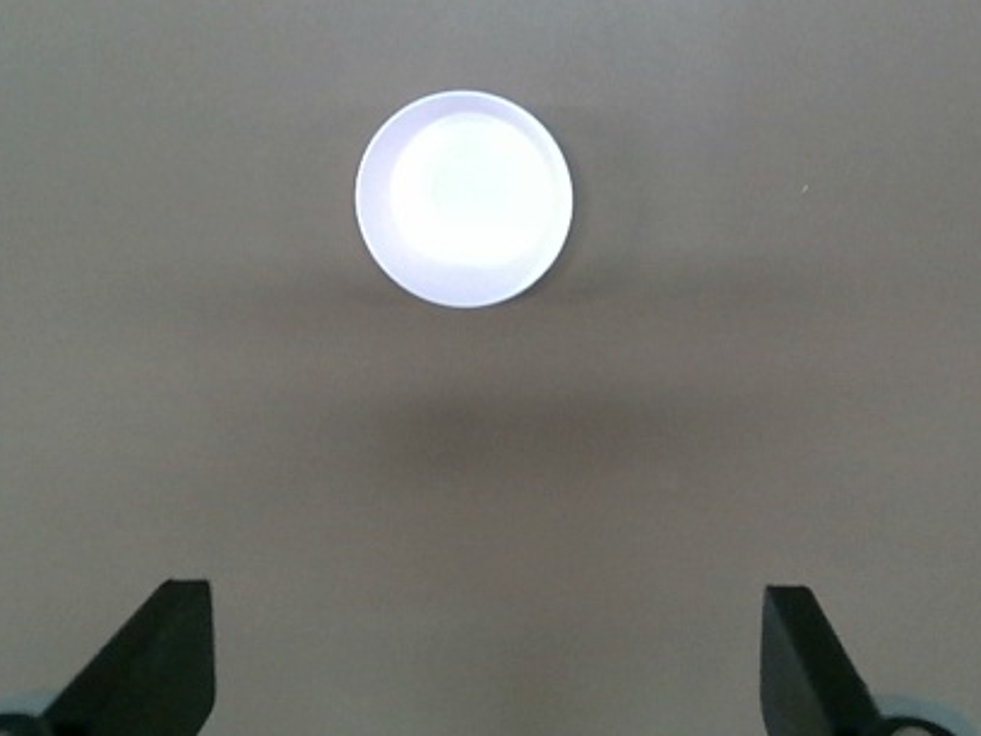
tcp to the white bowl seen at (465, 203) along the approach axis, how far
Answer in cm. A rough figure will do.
40 centimeters
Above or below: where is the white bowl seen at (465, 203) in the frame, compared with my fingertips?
Above
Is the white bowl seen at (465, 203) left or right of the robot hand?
Left
